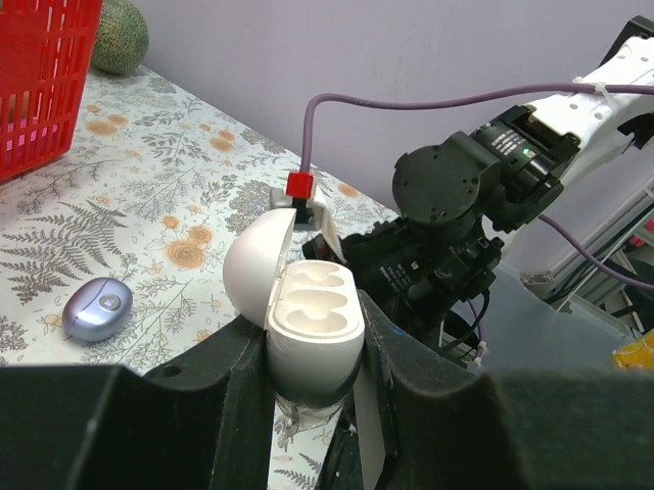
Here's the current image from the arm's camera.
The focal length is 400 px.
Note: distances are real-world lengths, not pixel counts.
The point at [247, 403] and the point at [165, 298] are 14.3 in apart.
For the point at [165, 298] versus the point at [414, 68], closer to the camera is the point at [165, 298].
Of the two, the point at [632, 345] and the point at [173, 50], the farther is the point at [173, 50].
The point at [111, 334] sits 13.8 in from the camera.
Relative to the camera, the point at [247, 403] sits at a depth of 3.1 in.
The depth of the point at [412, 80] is 26.8 in.
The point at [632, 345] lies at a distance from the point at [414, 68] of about 23.4 in.
